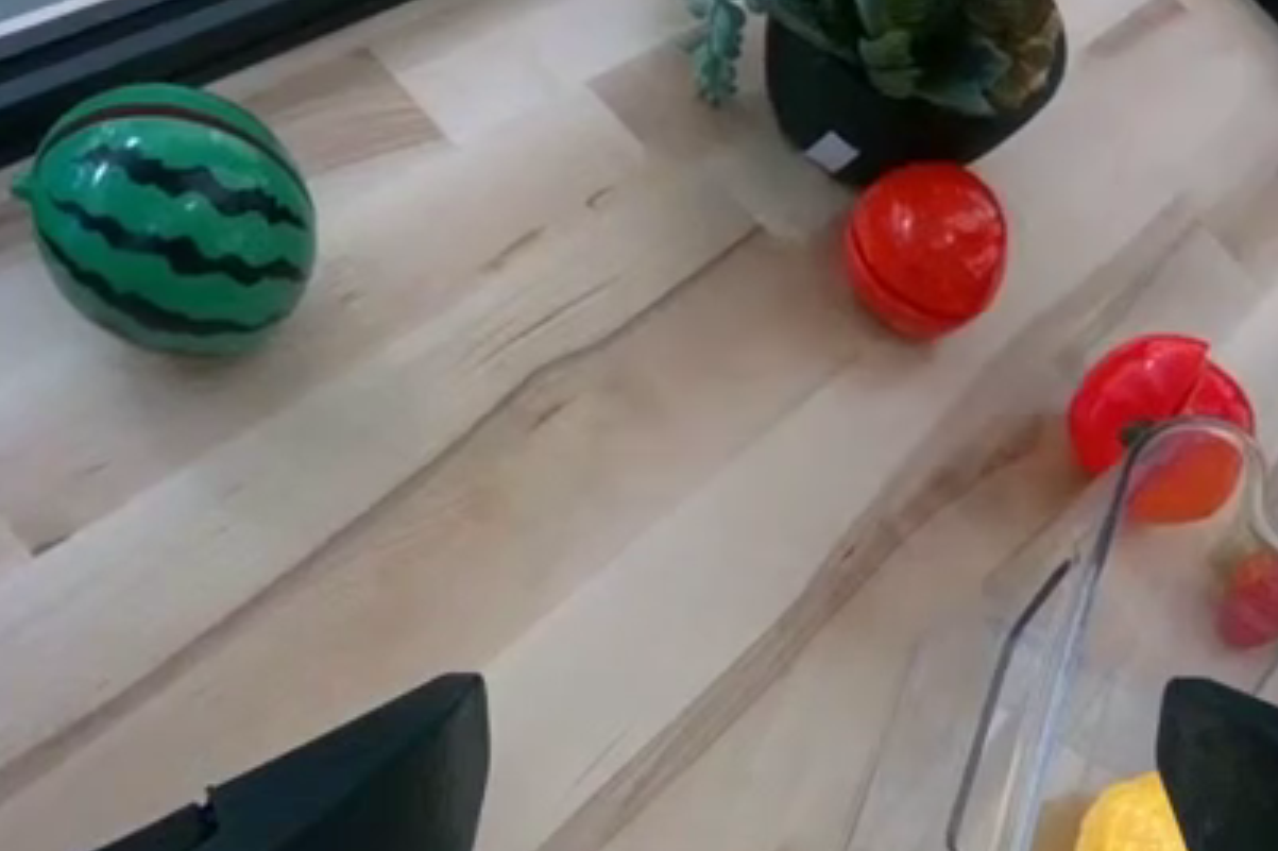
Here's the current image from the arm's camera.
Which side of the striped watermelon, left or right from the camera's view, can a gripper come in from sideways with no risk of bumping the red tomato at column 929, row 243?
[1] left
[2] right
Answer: 1
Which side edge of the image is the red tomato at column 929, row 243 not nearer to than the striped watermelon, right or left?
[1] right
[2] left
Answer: 2
